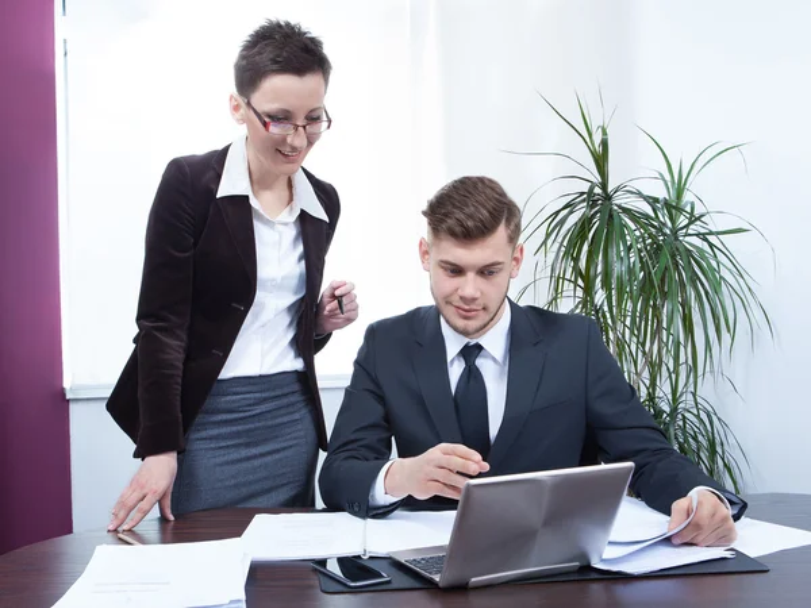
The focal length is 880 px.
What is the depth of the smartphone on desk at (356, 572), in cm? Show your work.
Edge pixels: (311, 563), (391, 580)
True size ≈ 11.9 cm
Apparent size = √((391 - 311)² + (580 - 563)²) = 82 px
Depth = focal length × true size / apparent size = 880 × 11.9 / 82 = 127.7 cm
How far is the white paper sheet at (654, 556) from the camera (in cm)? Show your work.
Edge pixels: (593, 564), (734, 551)
True size ≈ 21.7 cm
Apparent size = √((734 - 593)² + (564 - 551)²) = 142 px
Depth = focal length × true size / apparent size = 880 × 21.7 / 142 = 134.5 cm
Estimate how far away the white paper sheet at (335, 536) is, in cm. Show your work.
Edge pixels: (241, 536), (449, 536)
True size ≈ 35.5 cm
Apparent size = 449 - 241 = 208 px
Depth = focal length × true size / apparent size = 880 × 35.5 / 208 = 150.2 cm
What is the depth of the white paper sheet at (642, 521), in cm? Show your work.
Edge pixels: (615, 518), (669, 518)
True size ≈ 9.4 cm
Apparent size = 669 - 615 = 54 px
Depth = focal length × true size / apparent size = 880 × 9.4 / 54 = 153.2 cm
